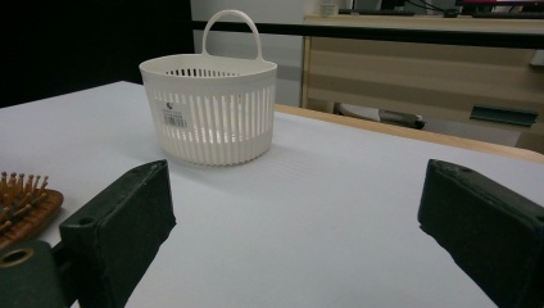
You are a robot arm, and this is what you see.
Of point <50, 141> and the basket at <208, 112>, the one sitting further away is point <50, 141>.
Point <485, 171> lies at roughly 30.3 centimetres from the camera.
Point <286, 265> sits 19.2 centimetres from the camera.
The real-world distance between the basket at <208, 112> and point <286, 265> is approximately 16.1 centimetres.
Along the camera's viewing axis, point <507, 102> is 113.7 centimetres out.
